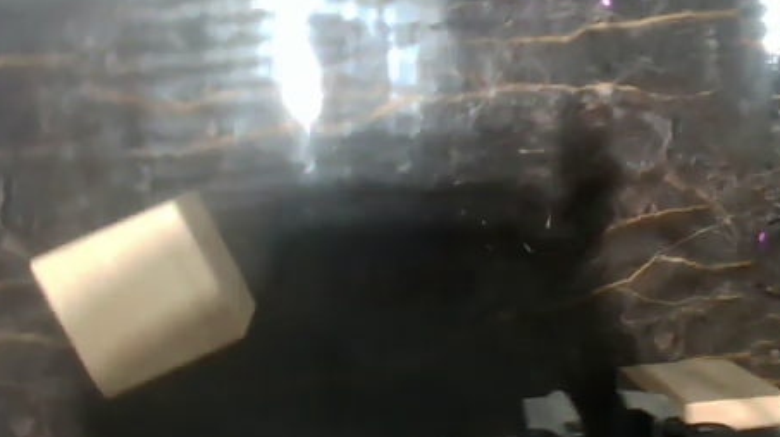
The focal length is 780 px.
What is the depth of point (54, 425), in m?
0.297
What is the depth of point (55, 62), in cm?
28.0
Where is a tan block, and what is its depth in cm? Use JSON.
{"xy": [143, 286], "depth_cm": 25.0}
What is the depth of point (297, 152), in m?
0.300
